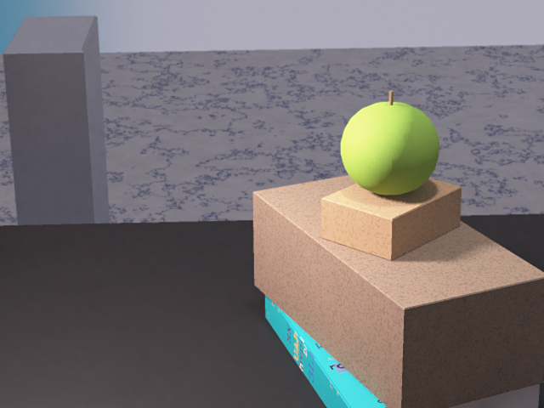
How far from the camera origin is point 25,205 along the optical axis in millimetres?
2114

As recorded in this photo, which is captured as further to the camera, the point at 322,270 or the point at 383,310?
the point at 322,270

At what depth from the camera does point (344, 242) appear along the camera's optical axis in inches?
36.50

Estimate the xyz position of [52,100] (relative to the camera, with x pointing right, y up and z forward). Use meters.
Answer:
(-0.345, 0.162, 2.051)

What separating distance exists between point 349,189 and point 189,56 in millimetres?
4004

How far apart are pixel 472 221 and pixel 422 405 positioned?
0.414 metres

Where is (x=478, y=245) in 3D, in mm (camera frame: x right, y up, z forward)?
(147, -29, 928)

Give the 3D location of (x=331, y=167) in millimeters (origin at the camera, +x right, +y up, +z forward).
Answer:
(171, 103, 3737)

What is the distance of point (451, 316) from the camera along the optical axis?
2.797 ft

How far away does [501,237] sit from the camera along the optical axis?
1.215 m

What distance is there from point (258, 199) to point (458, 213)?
0.162 m

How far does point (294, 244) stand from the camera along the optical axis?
975 mm

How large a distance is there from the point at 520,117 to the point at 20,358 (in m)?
3.326

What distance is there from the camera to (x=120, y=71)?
4.707 m

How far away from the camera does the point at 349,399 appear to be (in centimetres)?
89.0

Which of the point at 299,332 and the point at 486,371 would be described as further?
the point at 299,332

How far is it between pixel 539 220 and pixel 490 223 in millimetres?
48

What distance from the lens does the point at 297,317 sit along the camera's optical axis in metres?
0.993

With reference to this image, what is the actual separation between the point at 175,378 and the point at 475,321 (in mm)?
239

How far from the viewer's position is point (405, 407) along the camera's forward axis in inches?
33.92
